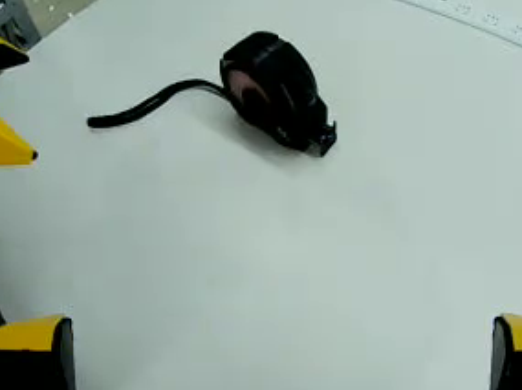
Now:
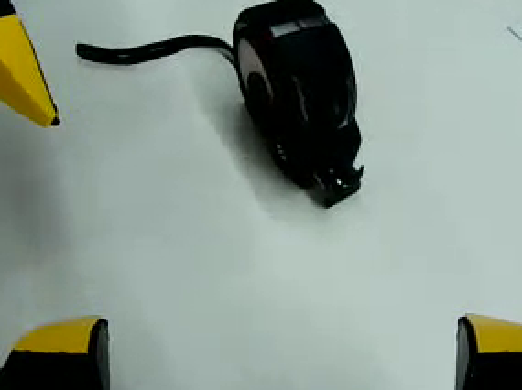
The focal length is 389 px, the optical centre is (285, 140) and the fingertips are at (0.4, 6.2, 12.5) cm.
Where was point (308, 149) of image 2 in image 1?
[299, 124]
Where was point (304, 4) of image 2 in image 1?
[264, 36]
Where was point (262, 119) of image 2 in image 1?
[260, 120]
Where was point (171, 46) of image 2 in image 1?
[163, 96]
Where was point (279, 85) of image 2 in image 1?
[271, 91]
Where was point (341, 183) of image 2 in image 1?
[325, 137]
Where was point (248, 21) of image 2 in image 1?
[231, 58]
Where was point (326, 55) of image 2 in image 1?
[292, 63]
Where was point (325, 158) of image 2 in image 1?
[310, 127]
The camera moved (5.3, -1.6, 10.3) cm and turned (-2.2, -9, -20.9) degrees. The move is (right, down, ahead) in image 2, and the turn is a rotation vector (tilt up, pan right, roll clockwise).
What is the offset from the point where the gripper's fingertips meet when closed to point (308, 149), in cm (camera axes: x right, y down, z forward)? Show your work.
Same point in image 1: (299, 124)
Lens distortion: small
Without the rotation = (299, 124) rotated by (2.2, 9, 20.9) degrees = (367, 126)
Disparity in x = 367 − 308 = 59 px
Pixels from centre = 367 − 285 = 82 px
Depth = (focal length × move right − pixels from centre × move ahead) ÷ disparity = (389 × 5.3 − 82 × 10.3) ÷ 59 = (2061.7 − 844.6) ÷ 59 = 1217.1 ÷ 59 = 20.6 cm
Right of the camera = (x − centre x) × depth ÷ focal length = (308 − 285) × 20.6 ÷ 389 = 1.2 cm
Down from the camera = (y − centre y) × depth ÷ focal length = (149 − 140) × 20.6 ÷ 389 = 0.5 cm
Offset = (right, down, depth) − fingertips = (1.2, 0.5, 20.6) − (0.4, 6.2, 12.5) = (0.8, -5.7, 8.1) cm
Would the fingertips close on that exact spot? no
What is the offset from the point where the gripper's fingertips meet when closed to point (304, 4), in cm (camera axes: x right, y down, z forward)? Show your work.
Same point in image 1: (264, 36)
Lens distortion: small
Without the rotation = (264, 36) rotated by (2.2, 9, 20.9) degrees = (366, 29)
Disparity in x = 366 − 304 = 62 px
Pixels from centre = 366 − 285 = 81 px
Depth = (focal length × move right − pixels from centre × move ahead) ÷ disparity = (389 × 5.3 − 81 × 10.3) ÷ 62 = (2061.7 − 834.3) ÷ 62 = 1227.4 ÷ 62 = 19.8 cm
Right of the camera ≈ 1.0 cm
Down from the camera ≈ -7.3 cm
Offset = (right, down, depth) − fingertips = (1.0, -7.3, 19.8) − (0.4, 6.2, 12.5) = (0.6, -13.5, 7.3) cm
Would the fingertips close on that exact spot? no
